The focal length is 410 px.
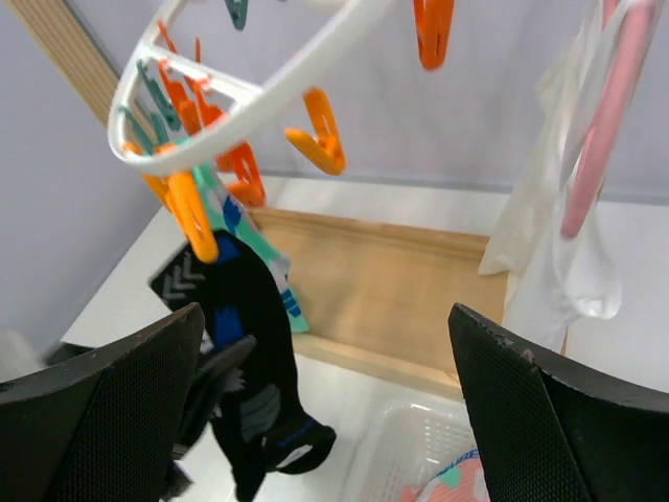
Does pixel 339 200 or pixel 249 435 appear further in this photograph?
pixel 339 200

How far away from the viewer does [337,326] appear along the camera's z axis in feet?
2.084

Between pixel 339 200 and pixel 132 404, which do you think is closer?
pixel 132 404

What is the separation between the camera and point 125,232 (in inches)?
37.69

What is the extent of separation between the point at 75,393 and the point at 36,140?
0.885 m

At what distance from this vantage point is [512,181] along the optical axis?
72.9 centimetres

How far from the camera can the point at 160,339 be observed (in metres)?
0.111

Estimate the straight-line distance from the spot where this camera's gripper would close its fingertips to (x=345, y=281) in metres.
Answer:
0.534

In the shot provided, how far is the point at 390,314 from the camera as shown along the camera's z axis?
62.4cm

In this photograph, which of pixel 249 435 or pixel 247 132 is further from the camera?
pixel 249 435

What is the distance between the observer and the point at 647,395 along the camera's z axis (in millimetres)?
72

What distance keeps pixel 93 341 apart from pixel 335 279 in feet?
1.536

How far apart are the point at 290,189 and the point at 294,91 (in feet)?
2.174

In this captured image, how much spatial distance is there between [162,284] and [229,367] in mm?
68

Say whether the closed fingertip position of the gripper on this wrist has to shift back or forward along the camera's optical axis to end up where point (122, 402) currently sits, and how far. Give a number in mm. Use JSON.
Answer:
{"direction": "back", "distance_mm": 58}

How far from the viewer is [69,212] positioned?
0.833 metres

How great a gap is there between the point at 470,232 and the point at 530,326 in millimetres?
397

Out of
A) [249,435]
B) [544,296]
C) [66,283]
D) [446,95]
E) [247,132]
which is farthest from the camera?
[66,283]

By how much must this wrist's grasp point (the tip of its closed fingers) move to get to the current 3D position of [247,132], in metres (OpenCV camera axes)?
(-0.047, -0.090, 0.087)

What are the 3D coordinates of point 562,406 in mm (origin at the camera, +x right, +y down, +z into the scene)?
(44, 29, 77)

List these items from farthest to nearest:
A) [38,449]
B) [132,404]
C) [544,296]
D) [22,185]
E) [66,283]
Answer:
[66,283]
[22,185]
[544,296]
[132,404]
[38,449]

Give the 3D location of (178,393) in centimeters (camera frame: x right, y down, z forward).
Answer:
(-4.8, 4.2, 12.4)

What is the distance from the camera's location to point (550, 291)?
0.879 feet

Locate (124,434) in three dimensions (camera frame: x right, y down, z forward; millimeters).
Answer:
(-48, 41, 92)

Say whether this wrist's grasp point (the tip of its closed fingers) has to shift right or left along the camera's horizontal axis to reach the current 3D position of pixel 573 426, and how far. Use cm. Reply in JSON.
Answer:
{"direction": "right", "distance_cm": 4.7}

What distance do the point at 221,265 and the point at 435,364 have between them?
38.3 centimetres

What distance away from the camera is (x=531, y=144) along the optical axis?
2.162ft
